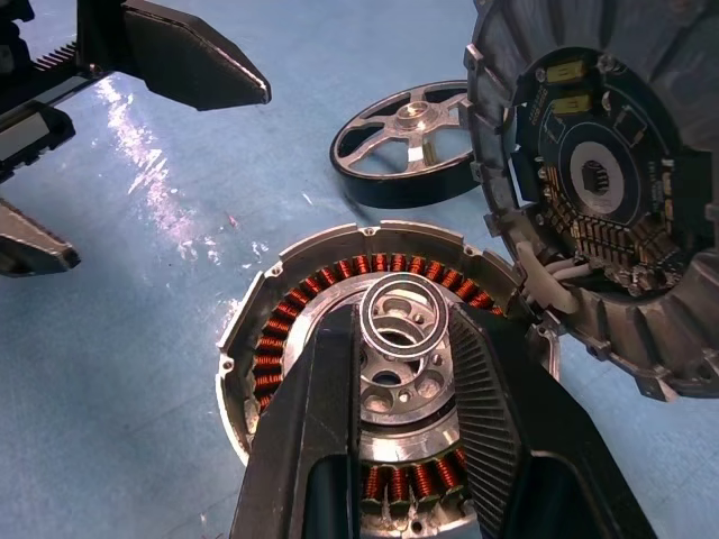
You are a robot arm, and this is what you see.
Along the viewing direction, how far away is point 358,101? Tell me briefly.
Point 358,101 is at a depth of 26.8cm.
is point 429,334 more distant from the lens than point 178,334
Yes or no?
No
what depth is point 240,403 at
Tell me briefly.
Along the camera's viewing axis, point 240,403 is 12.5cm out.
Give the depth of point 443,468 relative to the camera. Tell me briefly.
Seen from the camera, point 443,468 lies at a depth of 11.0cm.
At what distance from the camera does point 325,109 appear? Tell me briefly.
The z-distance from the camera to point 325,109 is 26.5cm.
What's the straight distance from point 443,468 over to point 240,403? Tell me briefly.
The distance separating point 443,468 and point 240,403 is roughly 5.8cm.
